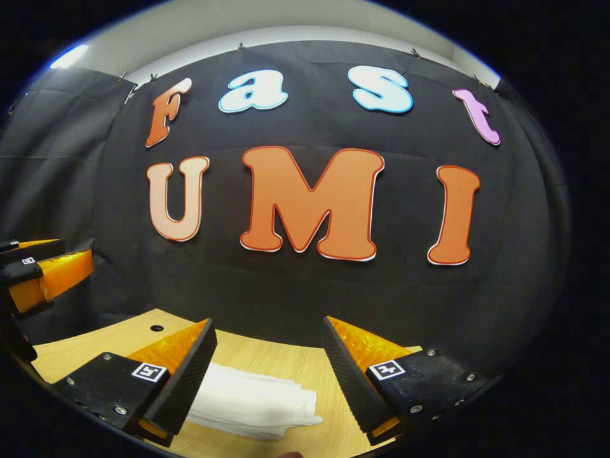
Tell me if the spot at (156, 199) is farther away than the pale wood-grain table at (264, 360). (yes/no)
Yes
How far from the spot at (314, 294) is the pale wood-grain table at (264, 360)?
approx 29.3 centimetres
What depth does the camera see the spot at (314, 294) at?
About 55.3 centimetres from the camera.
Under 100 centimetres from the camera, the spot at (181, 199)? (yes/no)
Yes
